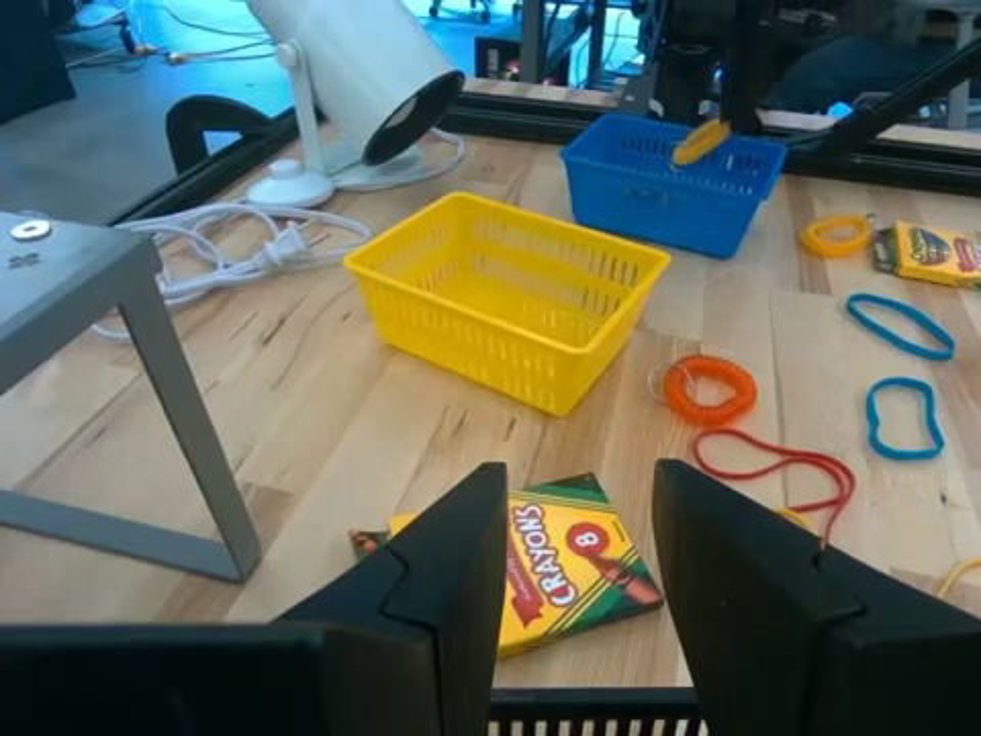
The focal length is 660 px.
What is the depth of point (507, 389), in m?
0.359
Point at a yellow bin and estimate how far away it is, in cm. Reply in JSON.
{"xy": [507, 293], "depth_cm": 43.9}
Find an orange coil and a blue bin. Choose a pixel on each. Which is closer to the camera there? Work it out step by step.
Orange coil: pixel (702, 366), depth ≈ 38.6 cm
Blue bin: pixel (683, 207), depth ≈ 47.5 cm
Depths: 38.6 < 47.5
Closer to the camera: orange coil
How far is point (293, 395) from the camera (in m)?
0.361
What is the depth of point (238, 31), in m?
3.777
